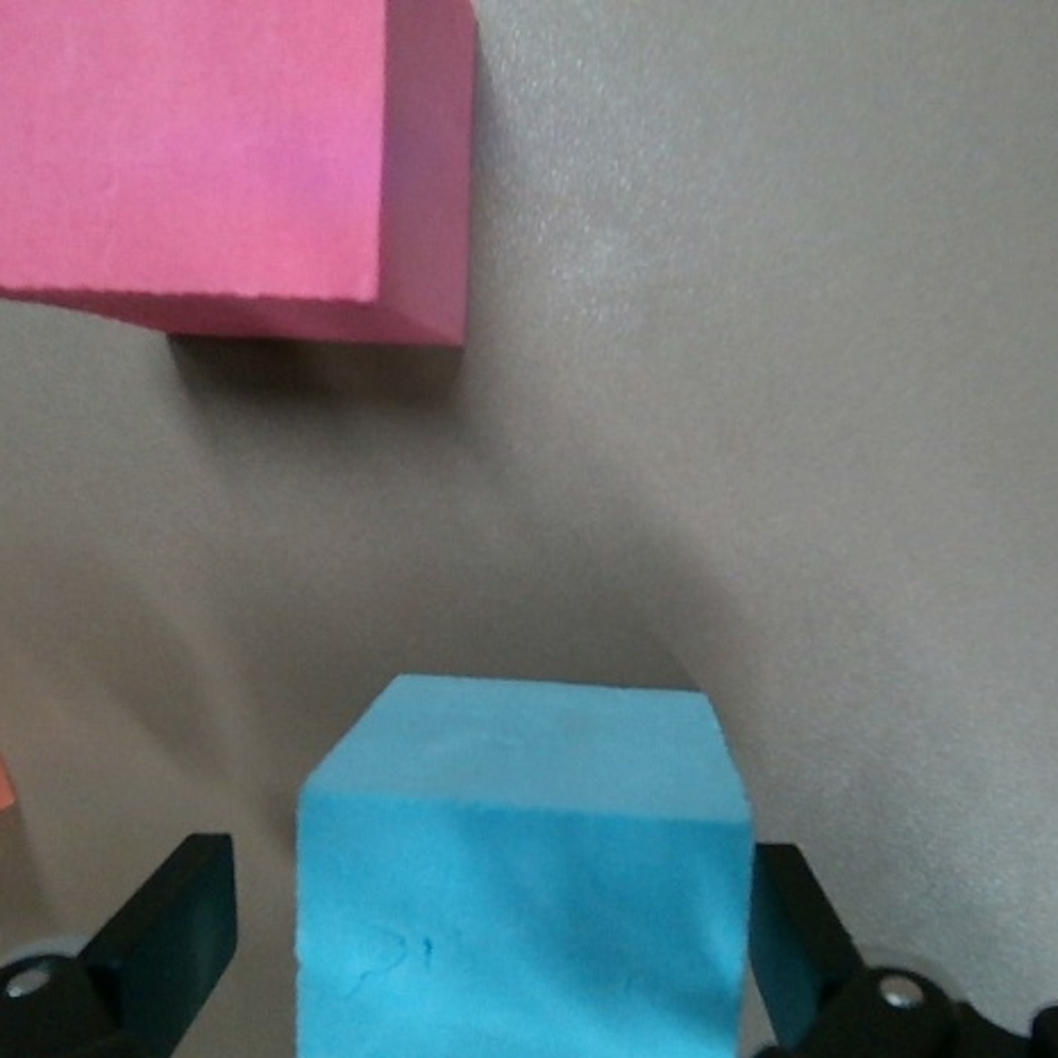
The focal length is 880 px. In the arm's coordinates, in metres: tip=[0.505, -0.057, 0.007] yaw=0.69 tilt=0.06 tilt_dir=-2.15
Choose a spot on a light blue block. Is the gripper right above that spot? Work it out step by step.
Light blue block: pixel (523, 886)
Going straight down, the gripper lands at: (494, 887)
Gap right in the picture ≈ 0.010 m
Gap up in the picture ≈ 0.023 m
Picture right, in the arm's axes = (cos(yaw), sin(yaw)) = (cos(0.69), sin(0.69)) = (0.771, 0.637)
Picture up, in the arm's axes = (-sin(yaw), cos(yaw)) = (-0.637, 0.771)
Move = gap right × picture right + gap up × picture up = 0.010 × (0.771, 0.637) + 0.023 × (-0.637, 0.771) = (-0.007, 0.024) m
Target = tip + move = (0.505, -0.057) + (-0.007, 0.024) = (0.498, -0.033) m
Distance to move = √((-0.007)² + 0.024²) = 0.025 m
Lined up (within 0.02 m)? 0.025 ≥ 0.02, so no
